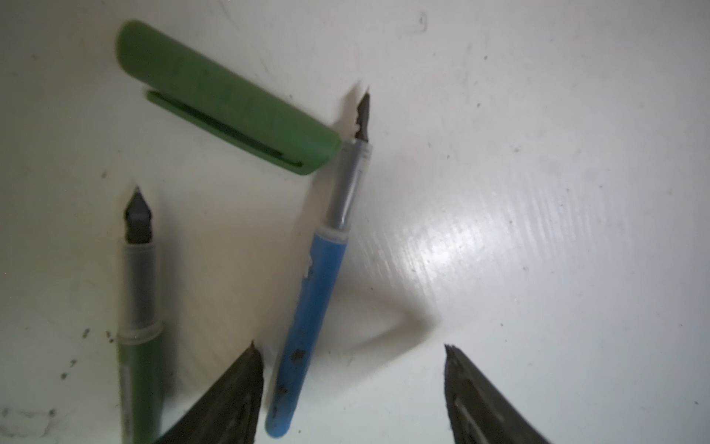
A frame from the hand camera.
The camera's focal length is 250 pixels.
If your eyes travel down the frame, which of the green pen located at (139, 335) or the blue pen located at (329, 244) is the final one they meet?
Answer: the green pen
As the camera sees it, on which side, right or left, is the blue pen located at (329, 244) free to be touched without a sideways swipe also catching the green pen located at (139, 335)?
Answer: right
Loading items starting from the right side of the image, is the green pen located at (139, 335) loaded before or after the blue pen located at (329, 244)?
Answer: after
